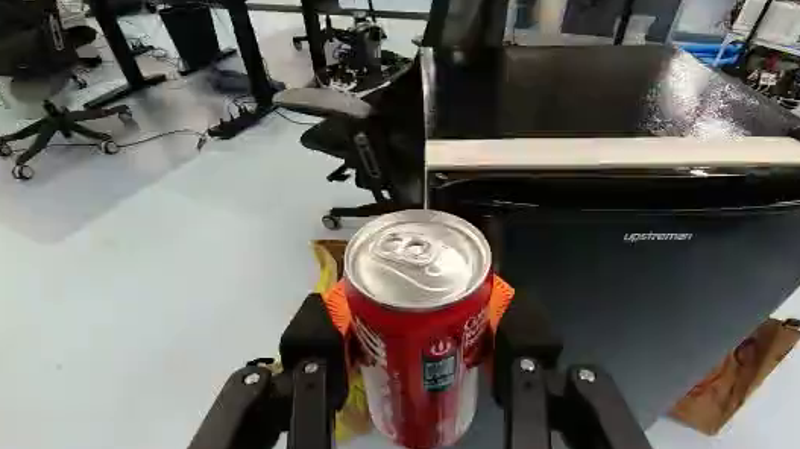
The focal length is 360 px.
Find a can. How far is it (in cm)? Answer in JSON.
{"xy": [416, 264], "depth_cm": 13.7}
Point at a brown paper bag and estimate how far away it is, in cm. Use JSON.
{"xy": [711, 404], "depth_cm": 87.5}
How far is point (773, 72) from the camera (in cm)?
214.1
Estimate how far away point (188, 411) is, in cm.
92.7
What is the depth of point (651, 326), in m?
0.48
